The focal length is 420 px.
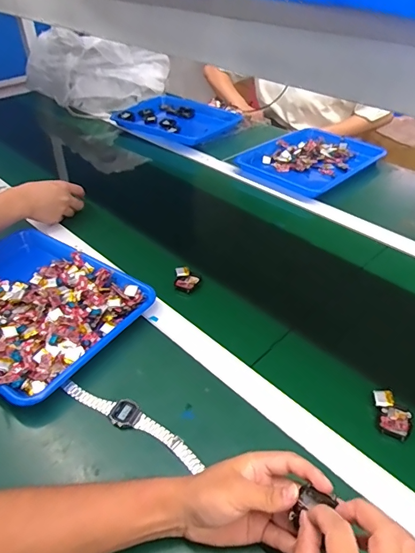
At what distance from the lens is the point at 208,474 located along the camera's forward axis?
0.386 metres

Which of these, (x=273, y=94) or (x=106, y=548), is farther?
(x=273, y=94)

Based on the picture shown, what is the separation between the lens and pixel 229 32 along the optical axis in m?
0.333

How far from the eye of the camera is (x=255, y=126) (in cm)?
117.2

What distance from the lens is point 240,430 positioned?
19.84 inches

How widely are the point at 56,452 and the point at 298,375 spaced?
0.309m

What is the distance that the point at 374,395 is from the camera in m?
0.512

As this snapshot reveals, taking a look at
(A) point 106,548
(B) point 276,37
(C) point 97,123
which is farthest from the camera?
(C) point 97,123

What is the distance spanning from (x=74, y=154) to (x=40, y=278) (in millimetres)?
988

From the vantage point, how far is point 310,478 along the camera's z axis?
0.360m

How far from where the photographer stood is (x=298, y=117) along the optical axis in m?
1.282

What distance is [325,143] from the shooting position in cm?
106.2

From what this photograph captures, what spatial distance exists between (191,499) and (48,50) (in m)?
1.364

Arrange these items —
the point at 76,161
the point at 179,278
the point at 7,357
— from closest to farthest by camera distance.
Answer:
the point at 7,357, the point at 179,278, the point at 76,161

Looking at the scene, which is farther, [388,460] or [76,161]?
[76,161]

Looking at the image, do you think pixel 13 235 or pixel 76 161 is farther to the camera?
pixel 76 161

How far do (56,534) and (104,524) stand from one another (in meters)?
0.039

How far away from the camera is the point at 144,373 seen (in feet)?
1.798

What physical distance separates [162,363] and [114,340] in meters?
0.075

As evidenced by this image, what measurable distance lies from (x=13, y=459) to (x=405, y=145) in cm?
216.8

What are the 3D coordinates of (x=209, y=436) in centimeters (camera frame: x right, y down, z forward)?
(0.2, 19.2, 50.2)

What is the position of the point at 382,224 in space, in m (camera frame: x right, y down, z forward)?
(0.352, -0.105, 0.843)

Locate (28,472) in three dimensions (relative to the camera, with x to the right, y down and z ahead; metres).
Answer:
(-0.197, 0.216, 0.460)
